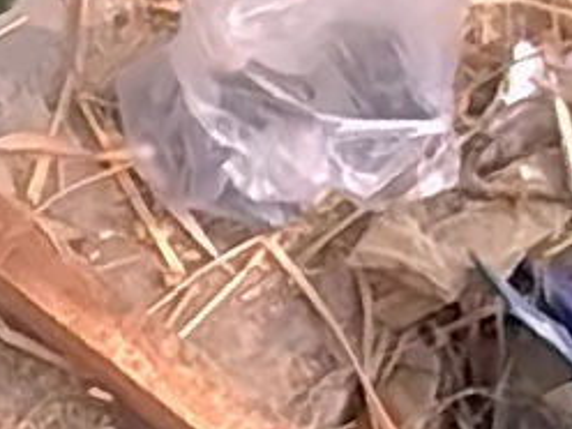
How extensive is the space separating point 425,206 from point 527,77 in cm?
11.1

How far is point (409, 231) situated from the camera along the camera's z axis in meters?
0.800

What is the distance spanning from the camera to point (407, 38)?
30.46 inches

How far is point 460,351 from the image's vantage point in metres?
0.867

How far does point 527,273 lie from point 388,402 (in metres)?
0.116

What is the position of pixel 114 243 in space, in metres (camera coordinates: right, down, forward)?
(-0.108, 0.018, 0.828)

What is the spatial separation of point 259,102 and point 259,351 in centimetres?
15.3

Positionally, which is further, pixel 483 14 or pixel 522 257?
pixel 483 14

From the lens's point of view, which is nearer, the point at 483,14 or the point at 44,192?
the point at 44,192

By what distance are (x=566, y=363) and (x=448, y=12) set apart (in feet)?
0.712

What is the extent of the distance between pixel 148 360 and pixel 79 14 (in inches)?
10.96

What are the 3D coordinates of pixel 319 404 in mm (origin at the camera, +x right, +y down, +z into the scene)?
(20, 118, 821)

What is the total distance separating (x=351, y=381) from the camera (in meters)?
0.838

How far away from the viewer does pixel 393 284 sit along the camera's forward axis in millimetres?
829

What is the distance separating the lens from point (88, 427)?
2.567 feet

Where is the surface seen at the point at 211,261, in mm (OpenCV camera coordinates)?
(-47, 30, 829)

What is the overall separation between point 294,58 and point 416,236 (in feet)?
0.416

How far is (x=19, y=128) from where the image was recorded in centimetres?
83.9

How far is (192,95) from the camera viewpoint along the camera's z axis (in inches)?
30.77

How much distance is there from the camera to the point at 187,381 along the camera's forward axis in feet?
2.432
